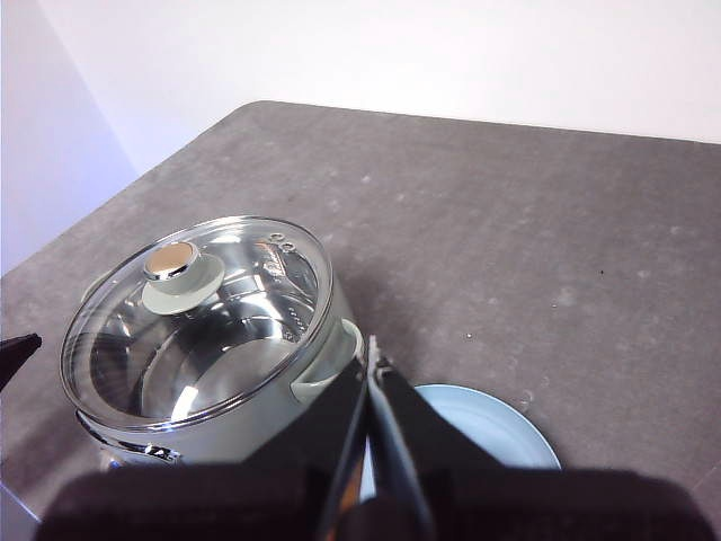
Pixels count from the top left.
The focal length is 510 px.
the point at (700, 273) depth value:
52.8 cm
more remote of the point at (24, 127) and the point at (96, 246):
The point at (24, 127)
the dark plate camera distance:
Not in this picture
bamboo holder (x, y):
No bamboo holder in this image
